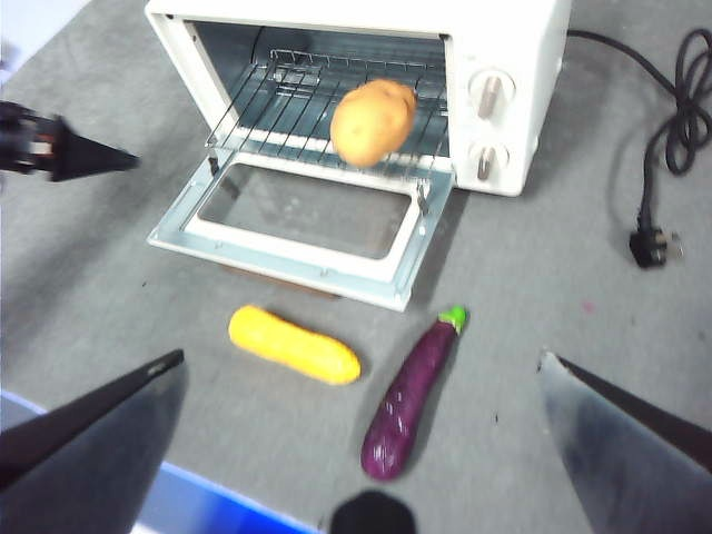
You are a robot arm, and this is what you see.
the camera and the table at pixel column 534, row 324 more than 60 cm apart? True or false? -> false
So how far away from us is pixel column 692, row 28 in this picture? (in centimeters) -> 62.0 cm
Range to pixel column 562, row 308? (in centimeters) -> 45.2 cm
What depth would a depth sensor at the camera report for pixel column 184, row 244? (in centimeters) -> 52.3 cm
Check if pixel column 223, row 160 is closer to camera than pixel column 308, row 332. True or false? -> false
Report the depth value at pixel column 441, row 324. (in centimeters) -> 43.8 cm
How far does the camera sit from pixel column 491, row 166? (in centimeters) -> 46.5 cm
